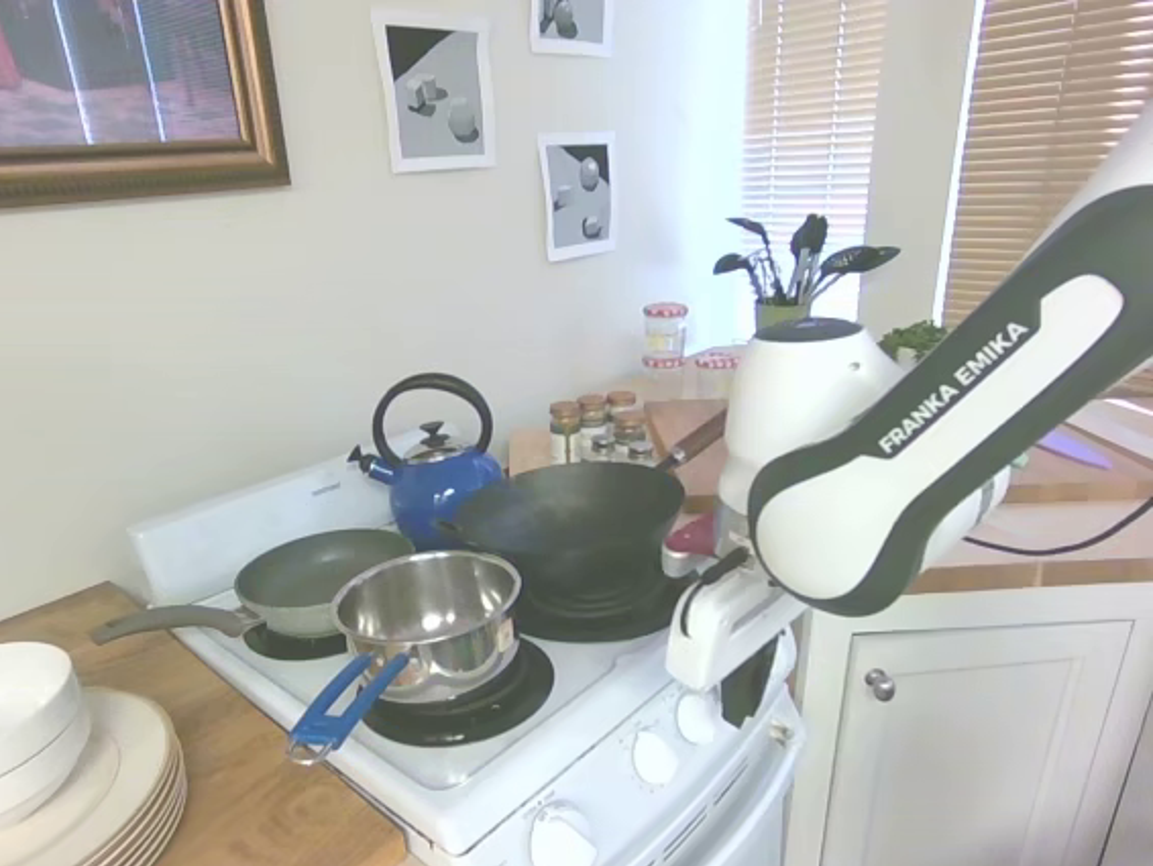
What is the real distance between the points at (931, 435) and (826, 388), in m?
0.131
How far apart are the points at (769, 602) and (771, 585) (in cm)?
2.4
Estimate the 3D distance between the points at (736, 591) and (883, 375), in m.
0.174
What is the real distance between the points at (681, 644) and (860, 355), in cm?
23.0
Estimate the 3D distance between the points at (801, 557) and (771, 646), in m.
0.248
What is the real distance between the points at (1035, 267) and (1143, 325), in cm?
4.6
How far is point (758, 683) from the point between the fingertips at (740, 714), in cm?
4.2
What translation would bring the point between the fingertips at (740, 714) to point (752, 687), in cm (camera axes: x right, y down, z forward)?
0.0, -3.1, -3.2
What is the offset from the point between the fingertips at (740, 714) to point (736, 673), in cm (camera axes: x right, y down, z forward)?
-1.5, -4.4, -3.9
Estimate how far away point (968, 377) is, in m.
0.363
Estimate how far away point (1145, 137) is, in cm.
33.0
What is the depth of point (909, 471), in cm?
39.1
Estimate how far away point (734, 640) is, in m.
0.586
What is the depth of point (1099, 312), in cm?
32.7
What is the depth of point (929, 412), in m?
0.378
